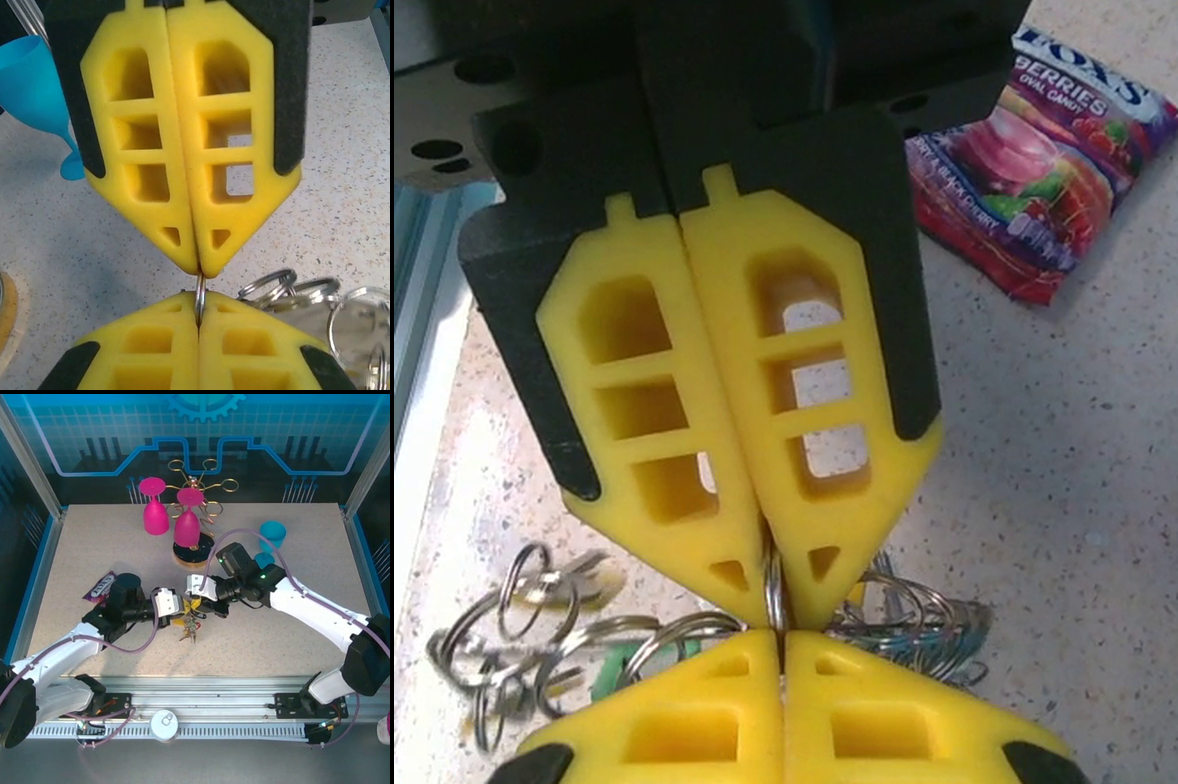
Operator: What is the distance between the camera and the candy packet located at (1038, 154)?
Robot: 13.5in
Operator: What is the distance between the camera and the spot at pixel (893, 672)?
Robot: 3.0in
Operator: What is the distance between the camera and the spot at pixel (1079, 491)?
Robot: 12.0in
Operator: What is the distance between the camera and the spot at pixel (514, 630)?
Robot: 10.2in
